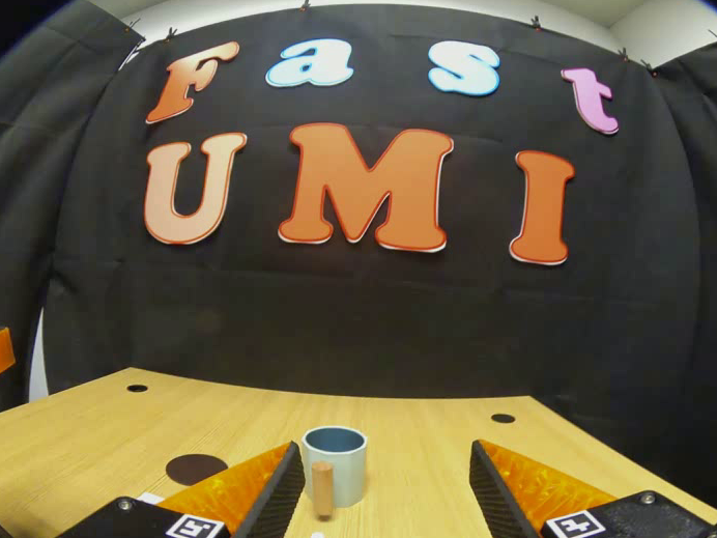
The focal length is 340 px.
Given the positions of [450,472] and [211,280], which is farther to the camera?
[211,280]

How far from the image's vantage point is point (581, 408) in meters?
0.691

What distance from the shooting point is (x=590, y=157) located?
650mm

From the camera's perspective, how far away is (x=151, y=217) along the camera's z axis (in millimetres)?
716

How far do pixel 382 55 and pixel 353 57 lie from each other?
0.233 feet

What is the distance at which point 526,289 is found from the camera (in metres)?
0.686

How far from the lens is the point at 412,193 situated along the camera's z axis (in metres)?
0.679

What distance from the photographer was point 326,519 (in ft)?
0.856

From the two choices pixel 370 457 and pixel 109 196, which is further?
pixel 109 196

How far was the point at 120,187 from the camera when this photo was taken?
705mm

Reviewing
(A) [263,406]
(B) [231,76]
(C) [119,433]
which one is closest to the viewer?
(C) [119,433]

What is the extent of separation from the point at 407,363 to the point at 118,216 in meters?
0.863

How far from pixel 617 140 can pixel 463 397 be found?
0.904 metres

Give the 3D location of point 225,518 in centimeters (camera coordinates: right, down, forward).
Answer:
(-4.5, 8.7, 6.9)

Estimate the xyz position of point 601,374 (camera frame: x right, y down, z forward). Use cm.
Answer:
(66.4, 31.0, 68.2)

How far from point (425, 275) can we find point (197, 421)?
1.847 ft

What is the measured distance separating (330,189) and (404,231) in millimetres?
189

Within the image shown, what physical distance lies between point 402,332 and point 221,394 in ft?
1.442

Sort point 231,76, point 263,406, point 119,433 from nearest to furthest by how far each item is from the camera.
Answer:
1. point 119,433
2. point 263,406
3. point 231,76

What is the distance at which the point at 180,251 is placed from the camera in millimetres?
718

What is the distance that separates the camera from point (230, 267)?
0.717 meters

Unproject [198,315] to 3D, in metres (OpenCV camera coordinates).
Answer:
(-0.390, 0.118, 0.730)

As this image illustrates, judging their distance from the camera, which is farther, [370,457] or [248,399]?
[248,399]
